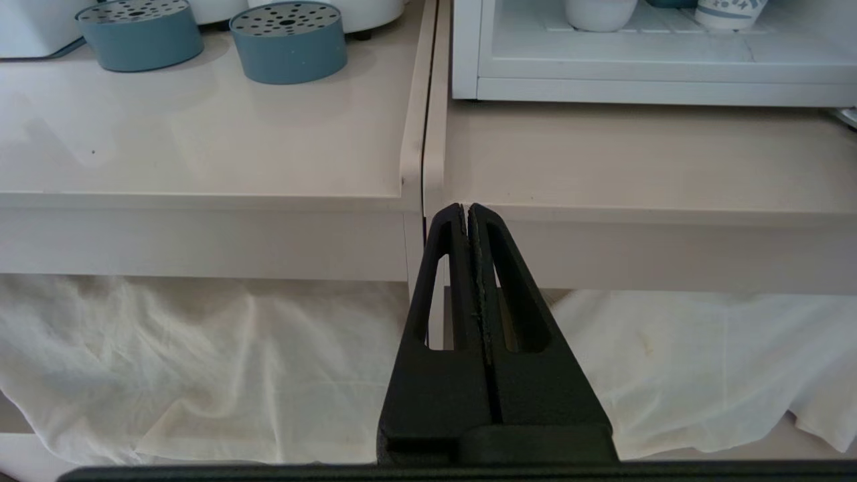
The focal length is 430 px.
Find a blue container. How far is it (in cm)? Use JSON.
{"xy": [290, 37], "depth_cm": 43.5}
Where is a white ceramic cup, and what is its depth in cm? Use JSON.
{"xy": [596, 21], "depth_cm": 39.4}
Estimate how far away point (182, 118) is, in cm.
41.1
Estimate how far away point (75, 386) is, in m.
0.693
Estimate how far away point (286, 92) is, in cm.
44.9
